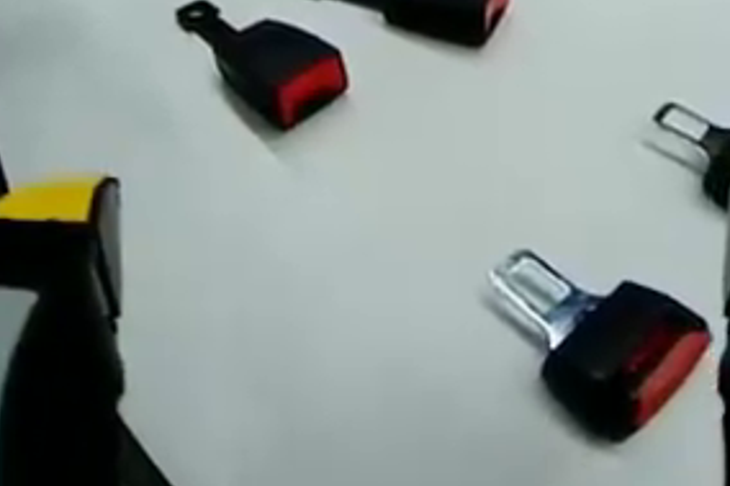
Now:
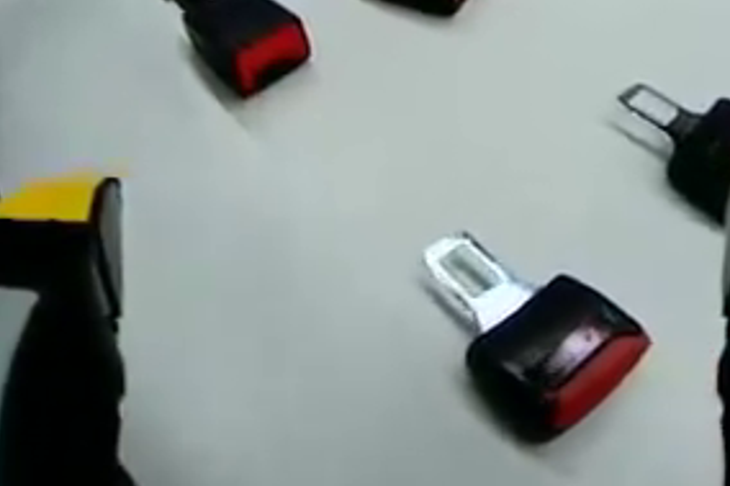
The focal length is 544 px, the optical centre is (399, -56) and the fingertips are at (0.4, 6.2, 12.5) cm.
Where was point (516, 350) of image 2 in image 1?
[594, 356]
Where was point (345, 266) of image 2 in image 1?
[405, 288]
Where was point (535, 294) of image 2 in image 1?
[602, 303]
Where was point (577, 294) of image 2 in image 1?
[647, 300]
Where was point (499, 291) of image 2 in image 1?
[565, 303]
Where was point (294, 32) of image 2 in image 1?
[333, 64]
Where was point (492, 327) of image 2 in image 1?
[565, 336]
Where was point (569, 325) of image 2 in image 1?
[643, 329]
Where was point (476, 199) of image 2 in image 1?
[527, 218]
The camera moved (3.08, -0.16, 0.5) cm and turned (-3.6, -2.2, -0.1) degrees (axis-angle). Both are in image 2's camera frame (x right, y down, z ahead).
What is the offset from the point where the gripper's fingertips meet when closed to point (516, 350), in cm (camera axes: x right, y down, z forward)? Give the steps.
Match in image 1: (594, 356)
Lens distortion: too large to triangulate
Depth ~ 12.6 cm
Right of the camera ~ 3.5 cm
Down from the camera ~ 12.1 cm
Offset = (right, down, depth) - fingertips = (3.5, 12.1, 12.6) - (0.4, 6.2, 12.5) = (3.1, 5.9, 0.1) cm
Is that point where the fingertips would close? no
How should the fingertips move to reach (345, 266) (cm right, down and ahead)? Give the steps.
Match in image 1: (405, 288)
Lens distortion: too large to triangulate
Depth ~ 18.6 cm
Right of the camera ~ -2.1 cm
Down from the camera ~ 12.6 cm
Offset = (right, down, depth) - fingertips = (-2.1, 12.6, 18.6) - (0.4, 6.2, 12.5) = (-2.5, 6.4, 6.1) cm
Is that point where the fingertips would close? no
